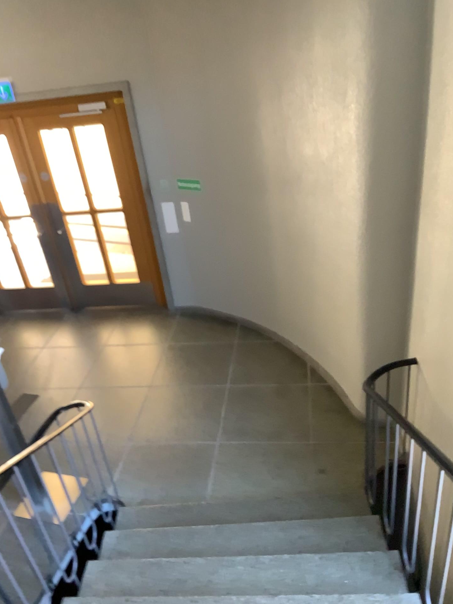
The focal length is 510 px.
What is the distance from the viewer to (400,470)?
8.18ft

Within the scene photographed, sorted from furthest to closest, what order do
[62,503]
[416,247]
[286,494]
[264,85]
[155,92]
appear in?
1. [155,92]
2. [264,85]
3. [286,494]
4. [416,247]
5. [62,503]

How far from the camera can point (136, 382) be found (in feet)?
15.6

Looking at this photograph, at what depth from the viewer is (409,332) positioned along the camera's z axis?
3.36 metres

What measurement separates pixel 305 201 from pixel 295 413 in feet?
5.62

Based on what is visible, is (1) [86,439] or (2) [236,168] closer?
(1) [86,439]

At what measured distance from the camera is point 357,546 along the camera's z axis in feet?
8.77

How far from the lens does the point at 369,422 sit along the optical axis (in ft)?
9.10

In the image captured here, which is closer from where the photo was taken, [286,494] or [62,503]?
[62,503]

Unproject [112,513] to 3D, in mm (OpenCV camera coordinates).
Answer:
(-762, 1413, 3418)

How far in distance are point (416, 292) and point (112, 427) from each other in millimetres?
2658

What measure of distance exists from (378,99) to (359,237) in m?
0.85

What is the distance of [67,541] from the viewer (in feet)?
11.2

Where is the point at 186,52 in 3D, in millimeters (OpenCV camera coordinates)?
(-342, -2126, 4295)

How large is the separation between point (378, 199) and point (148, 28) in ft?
9.22

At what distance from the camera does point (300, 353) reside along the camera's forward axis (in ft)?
15.9

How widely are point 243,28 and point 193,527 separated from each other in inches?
138

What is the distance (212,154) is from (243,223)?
27.2 inches

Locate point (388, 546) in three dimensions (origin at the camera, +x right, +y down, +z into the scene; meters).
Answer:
(0.85, 1.28, 2.68)

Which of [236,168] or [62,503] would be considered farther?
[236,168]

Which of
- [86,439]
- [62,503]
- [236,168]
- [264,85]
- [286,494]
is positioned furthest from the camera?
[236,168]

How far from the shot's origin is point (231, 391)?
4519mm

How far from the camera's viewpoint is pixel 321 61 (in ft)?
10.4
